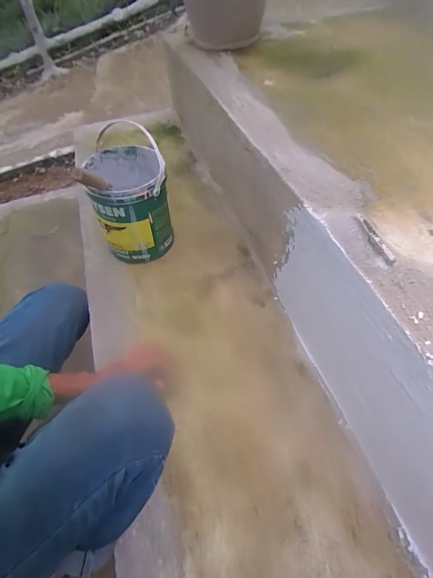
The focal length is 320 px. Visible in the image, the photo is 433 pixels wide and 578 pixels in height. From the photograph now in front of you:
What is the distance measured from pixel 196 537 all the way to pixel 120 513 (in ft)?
0.447

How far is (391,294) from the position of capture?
1.213ft

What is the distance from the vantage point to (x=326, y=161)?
0.549 meters

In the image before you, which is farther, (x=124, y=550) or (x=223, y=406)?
(x=223, y=406)

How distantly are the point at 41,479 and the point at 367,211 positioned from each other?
54.7 cm

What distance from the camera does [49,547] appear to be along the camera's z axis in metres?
0.349

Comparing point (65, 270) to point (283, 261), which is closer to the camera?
point (283, 261)

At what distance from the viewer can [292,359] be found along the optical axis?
60.3 centimetres

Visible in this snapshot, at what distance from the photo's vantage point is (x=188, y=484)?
1.604 feet

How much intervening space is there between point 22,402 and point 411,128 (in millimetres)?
785

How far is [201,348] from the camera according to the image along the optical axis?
0.612 metres

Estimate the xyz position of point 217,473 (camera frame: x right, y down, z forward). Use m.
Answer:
(0.001, 0.286, 0.496)

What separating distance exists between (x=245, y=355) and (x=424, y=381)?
12.49 inches

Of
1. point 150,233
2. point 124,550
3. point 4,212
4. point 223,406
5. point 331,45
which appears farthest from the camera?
point 4,212

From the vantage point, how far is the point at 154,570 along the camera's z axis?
42.1 centimetres

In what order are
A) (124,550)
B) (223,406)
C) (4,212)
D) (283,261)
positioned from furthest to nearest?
(4,212) → (283,261) → (223,406) → (124,550)

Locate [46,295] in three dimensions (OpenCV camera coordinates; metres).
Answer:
(-0.346, 0.013, 0.650)

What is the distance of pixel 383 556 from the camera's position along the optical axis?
426mm

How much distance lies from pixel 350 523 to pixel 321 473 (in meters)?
0.068

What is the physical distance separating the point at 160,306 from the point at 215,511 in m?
0.374

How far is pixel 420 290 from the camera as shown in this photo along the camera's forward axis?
374 mm

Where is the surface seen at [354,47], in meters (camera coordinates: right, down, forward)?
(0.372, -0.652, 0.861)

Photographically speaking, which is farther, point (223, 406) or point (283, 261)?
point (283, 261)
